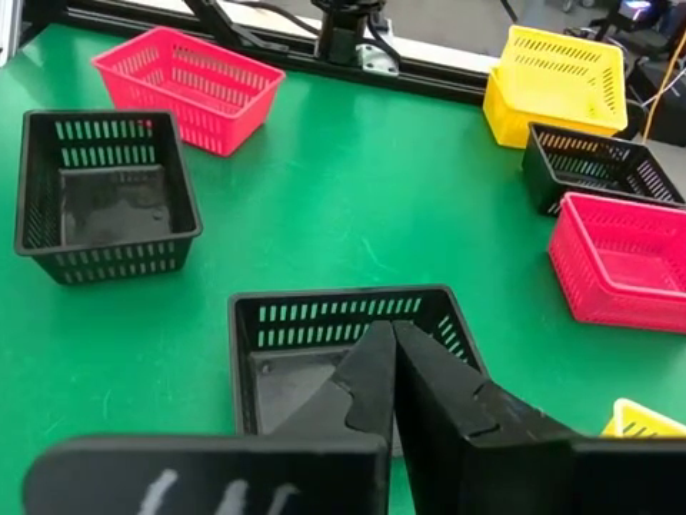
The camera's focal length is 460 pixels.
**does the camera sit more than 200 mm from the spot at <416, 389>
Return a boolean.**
False

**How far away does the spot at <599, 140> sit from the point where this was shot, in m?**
0.520 m

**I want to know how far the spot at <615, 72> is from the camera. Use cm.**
58.4 cm

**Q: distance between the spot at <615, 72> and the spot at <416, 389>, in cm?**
65.8 cm

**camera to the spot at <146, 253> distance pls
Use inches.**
12.4 in

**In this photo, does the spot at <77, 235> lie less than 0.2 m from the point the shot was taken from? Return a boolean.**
False

